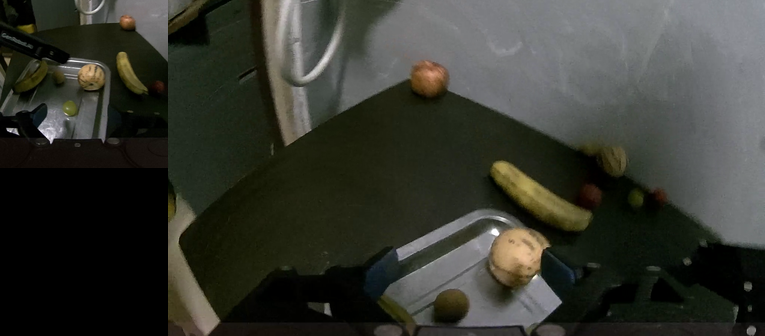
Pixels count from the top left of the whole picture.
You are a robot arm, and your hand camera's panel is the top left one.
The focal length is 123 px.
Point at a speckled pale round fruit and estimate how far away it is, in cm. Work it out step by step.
Pixel: (91, 77)
Edges: (77, 77), (104, 77)
Size in pixels = 104 - 77 = 27 px
True size ≈ 5.2 cm
Depth = focal length * true size / size in pixels = 123 * 5.2 / 27 = 23.7 cm
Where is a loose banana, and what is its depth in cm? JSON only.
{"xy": [129, 75], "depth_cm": 23.6}
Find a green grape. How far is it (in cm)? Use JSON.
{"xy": [70, 108], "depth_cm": 20.8}
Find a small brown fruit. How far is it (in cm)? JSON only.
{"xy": [58, 76], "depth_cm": 25.6}
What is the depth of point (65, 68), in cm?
30.4
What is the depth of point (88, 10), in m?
0.677
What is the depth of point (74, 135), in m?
0.193
